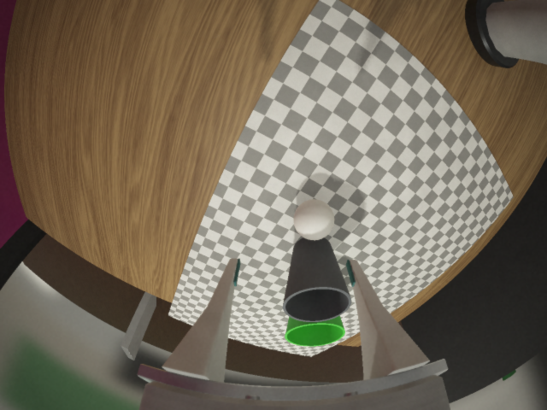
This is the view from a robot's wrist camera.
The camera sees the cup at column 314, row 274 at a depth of 20.7 cm.
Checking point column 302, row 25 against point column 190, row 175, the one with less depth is point column 302, row 25.
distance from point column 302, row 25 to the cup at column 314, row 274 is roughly 23.2 cm
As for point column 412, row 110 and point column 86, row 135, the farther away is point column 86, row 135.
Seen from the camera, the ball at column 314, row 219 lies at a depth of 20.8 cm.
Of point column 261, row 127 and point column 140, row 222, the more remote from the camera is point column 140, row 222.
